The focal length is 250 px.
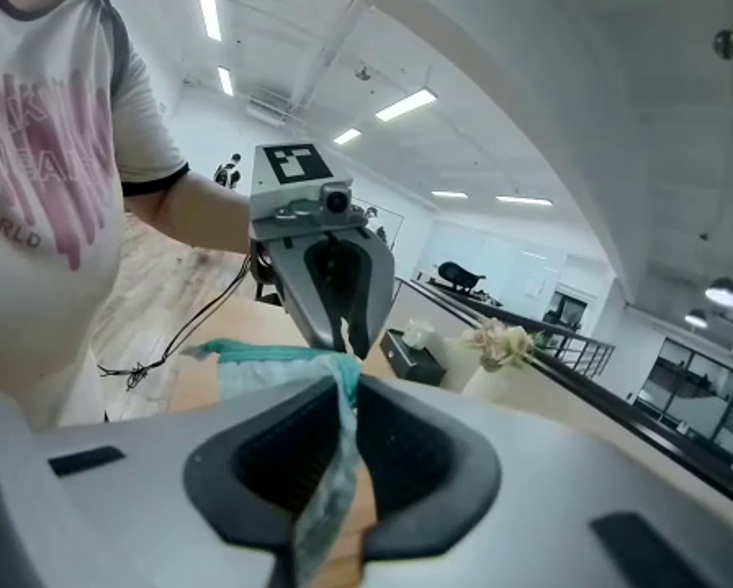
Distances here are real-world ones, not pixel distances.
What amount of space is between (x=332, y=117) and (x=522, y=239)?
4.73 metres

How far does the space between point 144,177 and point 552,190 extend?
5.34 metres

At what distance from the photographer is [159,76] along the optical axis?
242.3 cm

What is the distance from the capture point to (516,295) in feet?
14.50

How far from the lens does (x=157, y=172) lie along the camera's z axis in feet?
0.78

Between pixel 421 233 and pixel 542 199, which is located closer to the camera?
pixel 542 199

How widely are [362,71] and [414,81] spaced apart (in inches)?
37.94

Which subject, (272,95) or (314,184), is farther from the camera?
(272,95)

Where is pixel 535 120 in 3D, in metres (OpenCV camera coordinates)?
(1.035, -0.976, 1.079)

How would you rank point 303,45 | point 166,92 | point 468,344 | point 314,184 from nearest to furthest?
1. point 314,184
2. point 468,344
3. point 303,45
4. point 166,92

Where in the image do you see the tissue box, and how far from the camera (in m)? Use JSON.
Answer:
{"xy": [409, 357], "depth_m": 0.802}

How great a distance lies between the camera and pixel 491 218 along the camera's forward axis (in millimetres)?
4983

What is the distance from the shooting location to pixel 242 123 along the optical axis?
416.2 cm

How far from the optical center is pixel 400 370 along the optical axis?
2.606 feet

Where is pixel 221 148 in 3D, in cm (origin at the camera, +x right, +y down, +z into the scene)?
(-308.4, -301.2, 411.4)

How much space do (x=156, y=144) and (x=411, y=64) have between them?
345.4 centimetres

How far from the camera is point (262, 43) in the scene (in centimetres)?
230.5

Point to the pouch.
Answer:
(265, 364)

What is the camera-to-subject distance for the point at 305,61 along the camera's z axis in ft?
8.66
